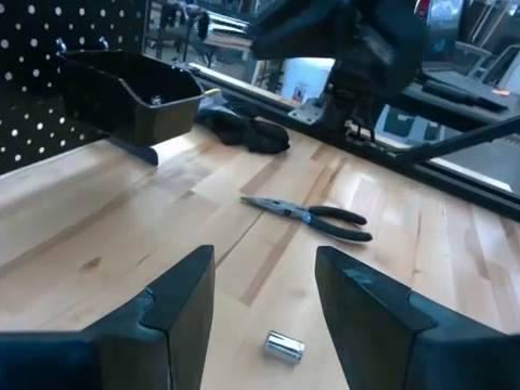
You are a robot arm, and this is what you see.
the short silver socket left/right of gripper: right
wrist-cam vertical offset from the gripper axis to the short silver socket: down: 14 cm
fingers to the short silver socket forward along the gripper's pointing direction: 11 cm
